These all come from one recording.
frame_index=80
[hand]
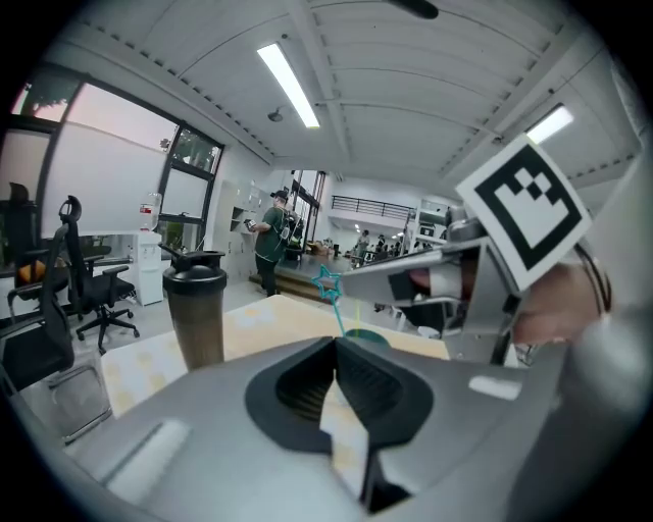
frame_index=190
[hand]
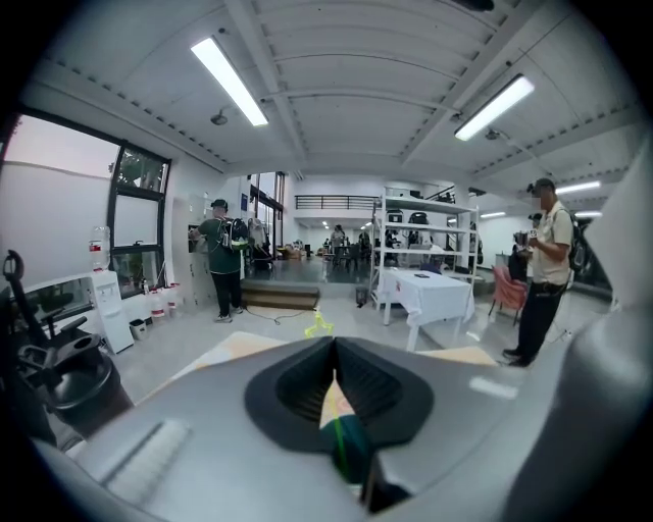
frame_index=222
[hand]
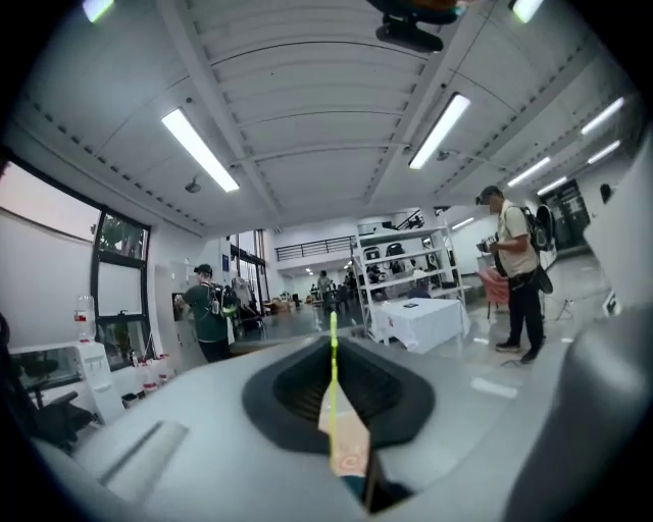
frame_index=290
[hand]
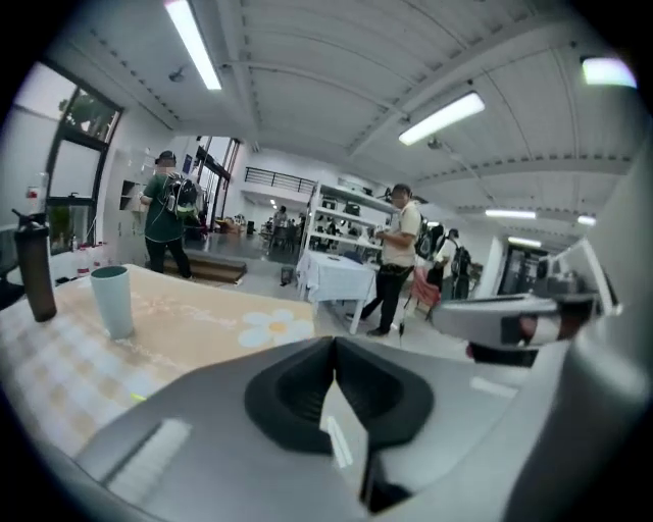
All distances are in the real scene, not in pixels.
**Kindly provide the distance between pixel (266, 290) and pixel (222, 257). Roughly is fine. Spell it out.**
one hundred twenty-five centimetres

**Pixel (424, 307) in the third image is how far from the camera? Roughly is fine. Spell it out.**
one hundred thirty-three centimetres

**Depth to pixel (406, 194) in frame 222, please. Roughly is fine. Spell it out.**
three hundred twenty-nine centimetres

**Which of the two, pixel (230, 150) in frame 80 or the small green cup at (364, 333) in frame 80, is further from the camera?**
pixel (230, 150) in frame 80

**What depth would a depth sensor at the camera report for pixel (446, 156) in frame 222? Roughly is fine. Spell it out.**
one hundred fifty-four centimetres

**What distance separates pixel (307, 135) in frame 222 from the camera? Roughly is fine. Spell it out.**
one hundred fifty-two centimetres

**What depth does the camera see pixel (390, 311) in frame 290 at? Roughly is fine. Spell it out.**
one hundred fifty-nine centimetres

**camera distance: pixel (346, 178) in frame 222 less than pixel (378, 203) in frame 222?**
yes

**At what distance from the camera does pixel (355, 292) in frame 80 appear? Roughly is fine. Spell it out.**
fourteen centimetres

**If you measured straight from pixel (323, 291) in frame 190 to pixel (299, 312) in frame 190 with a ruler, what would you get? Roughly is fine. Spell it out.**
eighty-two centimetres

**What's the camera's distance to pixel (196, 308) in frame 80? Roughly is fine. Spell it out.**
sixteen centimetres

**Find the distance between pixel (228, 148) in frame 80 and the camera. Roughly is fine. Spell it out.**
two hundred sixteen centimetres

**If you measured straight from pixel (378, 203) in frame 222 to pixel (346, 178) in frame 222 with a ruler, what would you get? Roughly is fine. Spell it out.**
one hundred eight centimetres

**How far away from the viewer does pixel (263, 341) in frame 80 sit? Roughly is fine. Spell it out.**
thirty-three centimetres

